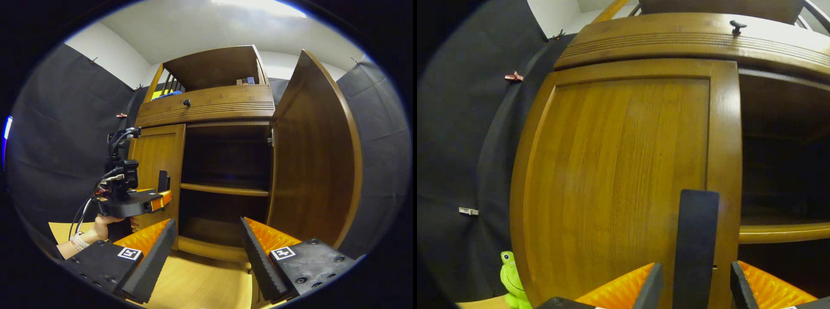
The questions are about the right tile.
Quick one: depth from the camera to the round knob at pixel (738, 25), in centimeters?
Around 20 cm.

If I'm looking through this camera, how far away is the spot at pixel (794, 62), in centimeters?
It's 17 cm away.

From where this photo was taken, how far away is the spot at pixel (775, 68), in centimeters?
The depth is 19 cm.

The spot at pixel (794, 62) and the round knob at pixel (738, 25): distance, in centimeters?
Best guess: 10 cm.

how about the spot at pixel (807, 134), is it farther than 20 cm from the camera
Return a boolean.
true

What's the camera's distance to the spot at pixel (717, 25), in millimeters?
230 mm or so.

